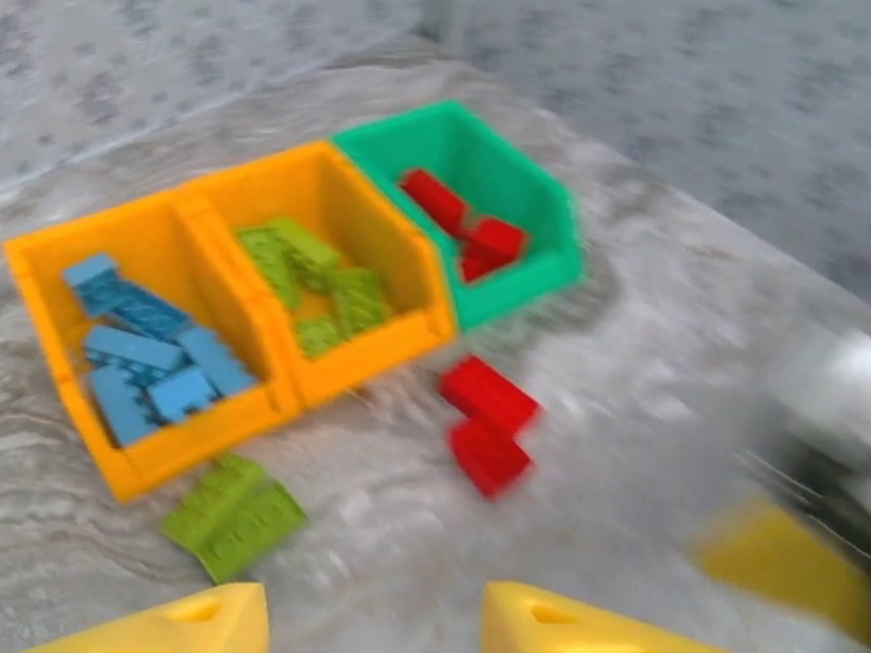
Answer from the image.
Q1. If both were equally far from the lens, would the light blue studded plastic brick at pixel 184,393 block less of the view behind it than the orange container at pixel 148,234?
A1. yes

Q2. Which would less easily pass through a narrow gap, the light blue studded plastic brick at pixel 184,393 or the orange container at pixel 148,234?
A2. the orange container

